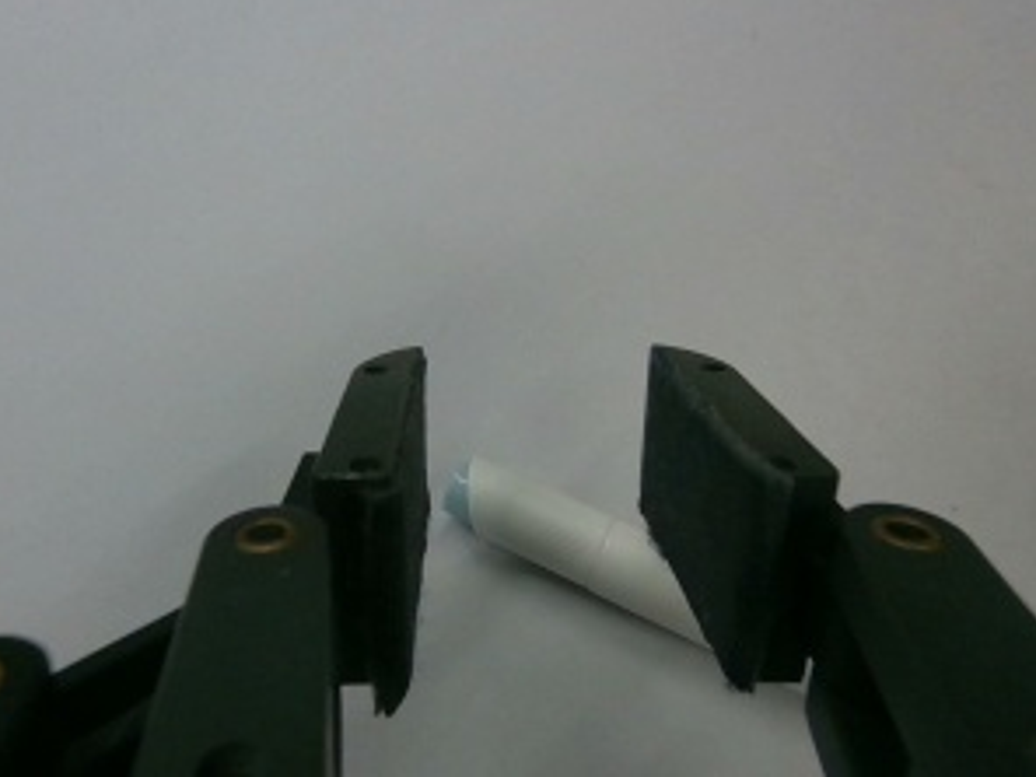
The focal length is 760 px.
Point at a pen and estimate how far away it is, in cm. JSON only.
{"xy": [558, 544], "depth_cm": 12.8}
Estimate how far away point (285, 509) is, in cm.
7.3
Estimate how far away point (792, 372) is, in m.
0.159
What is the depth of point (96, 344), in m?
0.166
